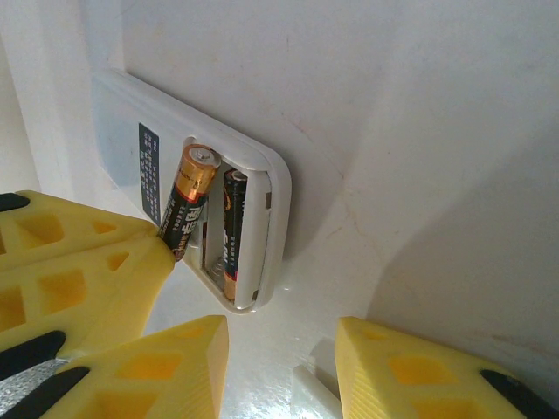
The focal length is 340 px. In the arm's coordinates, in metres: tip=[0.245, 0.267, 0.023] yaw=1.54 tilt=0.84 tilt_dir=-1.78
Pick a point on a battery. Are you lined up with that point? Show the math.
Battery: pixel (201, 161)
Going straight down, the gripper lands at: (316, 312)
Offset right in the picture ≈ -0.024 m
Offset up in the picture ≈ 0.044 m
Picture right, in the arm's axes = (cos(yaw), sin(yaw)) = (cos(1.54), sin(1.54)) = (0.031, 1.000)
Picture up, in the arm's axes = (-sin(yaw), cos(yaw)) = (-1.000, 0.031)
Move = offset right × picture right + offset up × picture up = -0.024 × (0.031, 1.000) + 0.044 × (-1.000, 0.031) = (-0.045, -0.023) m
Target = tip + move = (0.245, 0.267) + (-0.045, -0.023) = (0.200, 0.244) m
Distance to move = √((-0.045)² + (-0.023)²) = 0.051 m
Lined up (within 0.02 m)? 0.051 ≥ 0.02, so no
